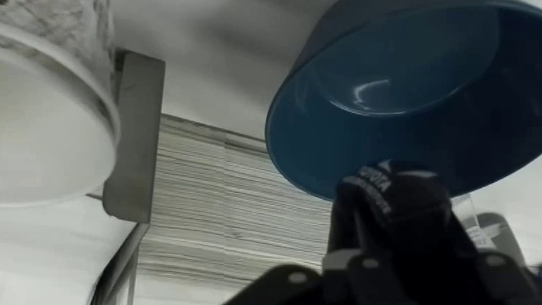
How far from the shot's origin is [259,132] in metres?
0.398

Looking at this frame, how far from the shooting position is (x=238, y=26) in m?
0.308

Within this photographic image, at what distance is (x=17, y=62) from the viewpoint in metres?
0.161

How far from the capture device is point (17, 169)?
209 millimetres

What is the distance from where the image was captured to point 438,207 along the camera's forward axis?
13.9 cm

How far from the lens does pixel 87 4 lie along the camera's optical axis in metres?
0.199

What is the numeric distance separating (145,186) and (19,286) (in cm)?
11.8

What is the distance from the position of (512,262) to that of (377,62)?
0.225 metres

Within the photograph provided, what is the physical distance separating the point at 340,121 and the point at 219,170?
9.3cm

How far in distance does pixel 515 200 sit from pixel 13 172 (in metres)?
0.462

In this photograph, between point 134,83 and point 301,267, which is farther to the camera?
point 134,83

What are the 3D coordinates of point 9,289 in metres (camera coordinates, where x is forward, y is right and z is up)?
(0.321, -0.157, -0.083)

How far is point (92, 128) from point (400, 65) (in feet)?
0.696

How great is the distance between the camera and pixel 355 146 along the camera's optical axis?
35.8cm

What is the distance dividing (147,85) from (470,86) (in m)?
0.209

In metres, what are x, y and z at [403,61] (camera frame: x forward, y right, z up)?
(0.330, 0.086, 0.059)

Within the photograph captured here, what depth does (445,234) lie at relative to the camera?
13.9 cm

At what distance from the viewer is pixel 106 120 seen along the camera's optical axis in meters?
0.187

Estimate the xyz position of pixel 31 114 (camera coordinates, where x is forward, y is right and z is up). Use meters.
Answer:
(0.185, -0.082, 0.013)

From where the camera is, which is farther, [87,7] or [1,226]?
[1,226]

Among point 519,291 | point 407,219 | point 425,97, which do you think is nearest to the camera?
point 519,291

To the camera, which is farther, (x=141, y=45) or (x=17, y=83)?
(x=141, y=45)

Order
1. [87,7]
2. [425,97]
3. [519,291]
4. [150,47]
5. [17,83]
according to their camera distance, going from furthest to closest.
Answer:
[425,97] → [150,47] → [87,7] → [17,83] → [519,291]
